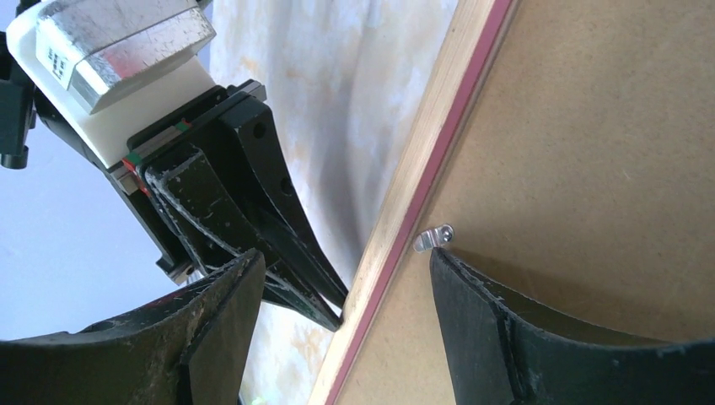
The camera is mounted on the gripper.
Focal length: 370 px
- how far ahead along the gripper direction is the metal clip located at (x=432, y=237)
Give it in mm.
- Something like 8 mm.
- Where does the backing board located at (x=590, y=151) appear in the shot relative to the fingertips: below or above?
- The backing board located at (x=590, y=151) appears above the fingertips in the shot.
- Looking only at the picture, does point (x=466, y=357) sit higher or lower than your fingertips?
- In the picture, point (x=466, y=357) appears lower than the fingertips.
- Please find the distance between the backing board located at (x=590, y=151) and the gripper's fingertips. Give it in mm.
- Estimated at 92 mm.
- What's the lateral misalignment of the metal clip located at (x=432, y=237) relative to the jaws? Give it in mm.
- Estimate: 35 mm right.
